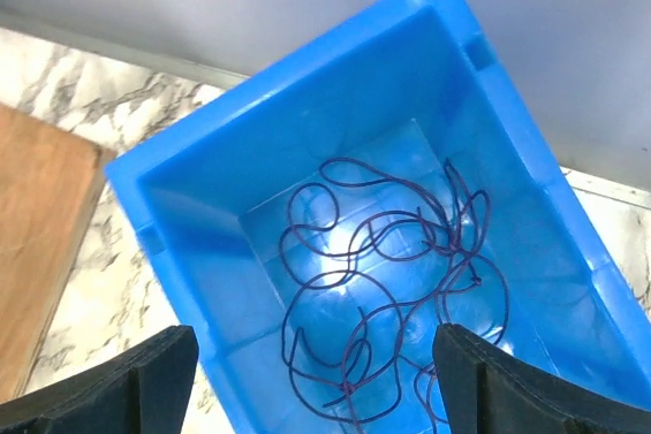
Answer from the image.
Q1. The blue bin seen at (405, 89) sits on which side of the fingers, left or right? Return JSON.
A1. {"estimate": "right"}

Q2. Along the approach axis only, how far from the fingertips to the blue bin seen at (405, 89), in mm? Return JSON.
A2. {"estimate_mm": 131}

